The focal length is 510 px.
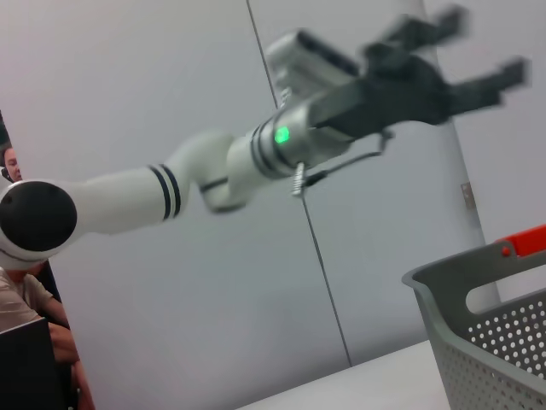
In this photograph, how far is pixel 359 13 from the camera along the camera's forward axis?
0.79 m

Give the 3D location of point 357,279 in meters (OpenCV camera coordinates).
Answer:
(0.130, 0.117, 0.841)

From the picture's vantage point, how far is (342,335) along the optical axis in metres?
0.84

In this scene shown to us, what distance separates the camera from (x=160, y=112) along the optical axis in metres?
0.78

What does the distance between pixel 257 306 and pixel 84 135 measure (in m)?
0.37

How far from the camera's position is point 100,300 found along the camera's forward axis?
0.79 meters

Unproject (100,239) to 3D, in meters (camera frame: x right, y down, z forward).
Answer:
(-0.270, 0.049, 0.789)

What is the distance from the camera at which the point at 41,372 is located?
0.65 m

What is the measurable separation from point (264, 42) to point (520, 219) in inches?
18.05

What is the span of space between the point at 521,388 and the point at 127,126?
63.6 cm

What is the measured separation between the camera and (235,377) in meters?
0.82

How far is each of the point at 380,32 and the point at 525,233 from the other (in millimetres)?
409

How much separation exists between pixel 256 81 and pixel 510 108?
0.36 m

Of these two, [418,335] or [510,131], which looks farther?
[418,335]

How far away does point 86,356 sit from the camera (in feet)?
2.59

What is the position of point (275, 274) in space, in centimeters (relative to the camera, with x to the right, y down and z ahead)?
(-0.5, 10.7, 82.3)

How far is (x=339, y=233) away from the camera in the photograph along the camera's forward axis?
2.732 ft

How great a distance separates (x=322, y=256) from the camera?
0.83 meters

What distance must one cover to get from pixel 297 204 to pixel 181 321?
0.843ft
